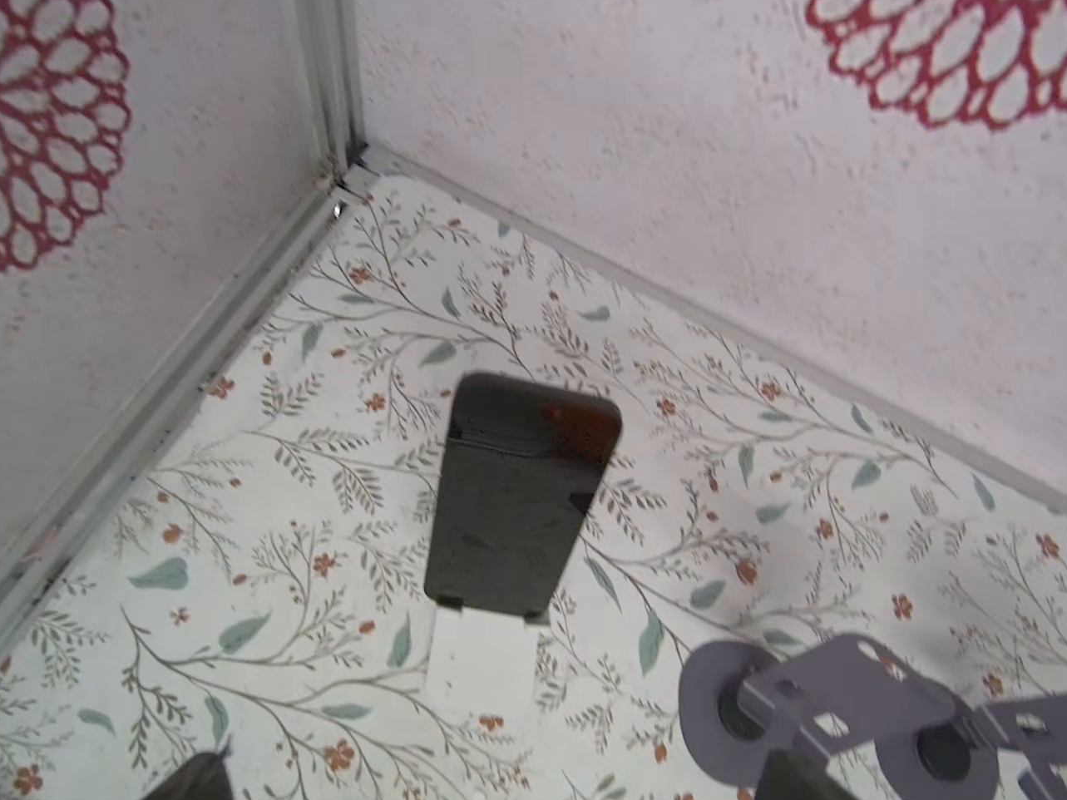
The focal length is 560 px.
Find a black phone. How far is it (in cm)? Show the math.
Location: (531, 440)
Opposite edges: (438, 484), (587, 511)
Size in pixels = √((587 - 438)² + (511 - 484)²) = 151 px
True size ≈ 6.9 cm
Depth = focal length × true size / size in pixels = 560 × 6.9 / 151 = 25.6 cm
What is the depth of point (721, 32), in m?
0.321
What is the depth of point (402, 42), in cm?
41.7
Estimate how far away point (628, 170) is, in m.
0.409
